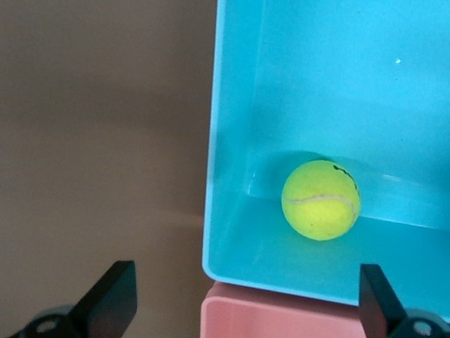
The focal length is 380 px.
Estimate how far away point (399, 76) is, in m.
0.30
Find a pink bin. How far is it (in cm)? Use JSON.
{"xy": [284, 333], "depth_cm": 44.1}
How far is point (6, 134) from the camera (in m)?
0.37
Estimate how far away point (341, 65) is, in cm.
30.5
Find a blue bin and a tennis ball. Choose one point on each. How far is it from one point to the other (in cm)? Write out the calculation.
Blue bin: at (255, 63), depth ≈ 30.6 cm
Tennis ball: at (322, 200), depth ≈ 29.9 cm
Difference across the image ≈ 12.1 cm
Depth difference = 30.6 - 29.9 = 0.7 cm
Straight-line distance = √(difference across the image² + depth difference²) = √(12.1² + 0.7²) = 12.1 cm
